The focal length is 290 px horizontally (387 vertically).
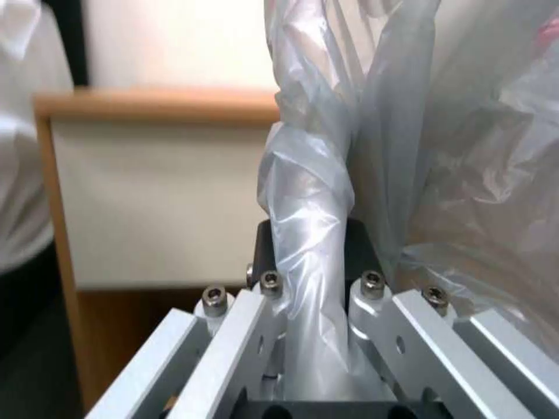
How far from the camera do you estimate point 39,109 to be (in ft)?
0.831

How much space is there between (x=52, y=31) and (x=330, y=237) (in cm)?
56.6

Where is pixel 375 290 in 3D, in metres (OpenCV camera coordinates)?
(0.032, 0.020, 0.095)

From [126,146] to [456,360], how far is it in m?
0.295

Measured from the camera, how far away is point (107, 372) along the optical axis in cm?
39.7

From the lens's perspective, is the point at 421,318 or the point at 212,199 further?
the point at 212,199

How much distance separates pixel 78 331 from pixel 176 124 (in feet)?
0.728

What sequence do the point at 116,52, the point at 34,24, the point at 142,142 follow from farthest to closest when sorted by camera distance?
the point at 116,52
the point at 34,24
the point at 142,142

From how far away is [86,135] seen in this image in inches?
10.57

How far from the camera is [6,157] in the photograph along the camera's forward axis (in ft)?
0.967

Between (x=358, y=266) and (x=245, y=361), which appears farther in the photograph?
(x=358, y=266)

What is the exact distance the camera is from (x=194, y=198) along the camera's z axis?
299mm

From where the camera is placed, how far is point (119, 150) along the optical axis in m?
0.276

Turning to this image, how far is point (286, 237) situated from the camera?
0.110 m

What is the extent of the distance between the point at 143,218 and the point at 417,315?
285mm

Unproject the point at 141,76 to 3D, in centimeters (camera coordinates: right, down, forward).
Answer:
(-27.5, -20.0, 55.7)

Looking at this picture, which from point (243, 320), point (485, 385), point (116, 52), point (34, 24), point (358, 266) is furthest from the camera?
point (116, 52)

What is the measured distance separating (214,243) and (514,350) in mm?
278

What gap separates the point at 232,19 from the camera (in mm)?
557

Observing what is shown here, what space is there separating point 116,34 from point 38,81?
0.683ft

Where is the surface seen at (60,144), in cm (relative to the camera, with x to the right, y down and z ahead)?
(-21.0, -4.8, 26.7)

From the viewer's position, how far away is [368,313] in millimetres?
92
